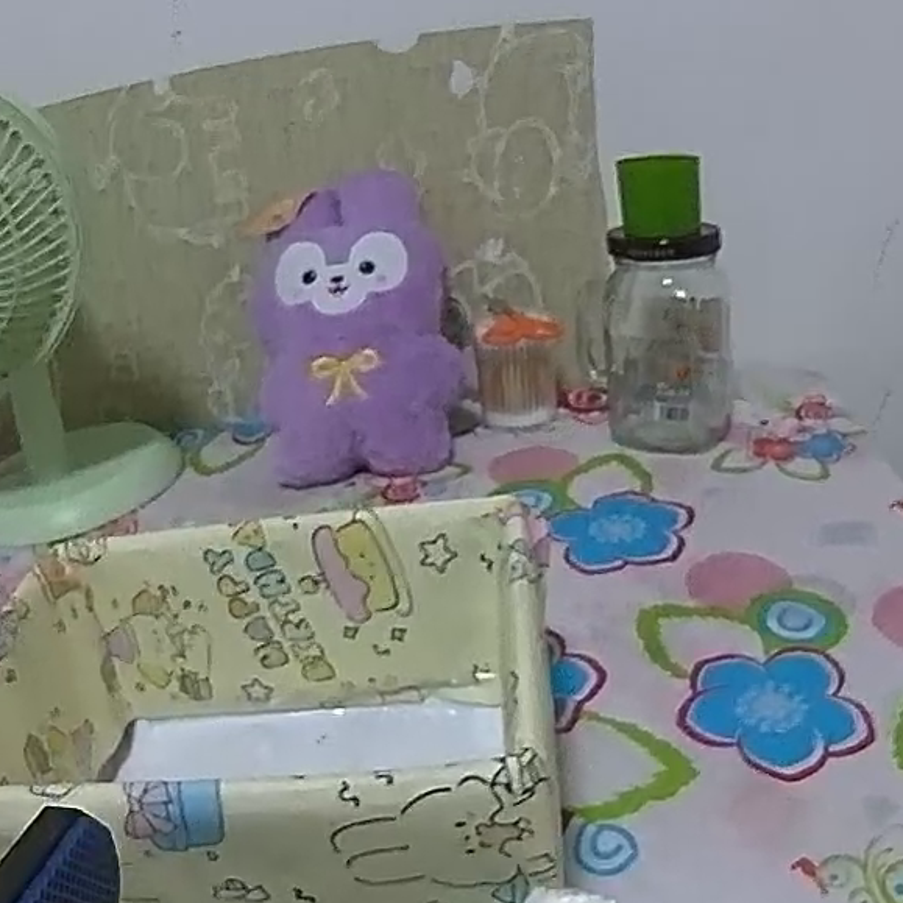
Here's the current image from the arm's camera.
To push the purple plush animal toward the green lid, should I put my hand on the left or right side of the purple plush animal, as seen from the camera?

left

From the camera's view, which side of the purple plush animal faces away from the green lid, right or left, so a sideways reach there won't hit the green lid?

left

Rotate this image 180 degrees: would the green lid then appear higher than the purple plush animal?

no

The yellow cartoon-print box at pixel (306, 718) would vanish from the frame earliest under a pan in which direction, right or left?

right

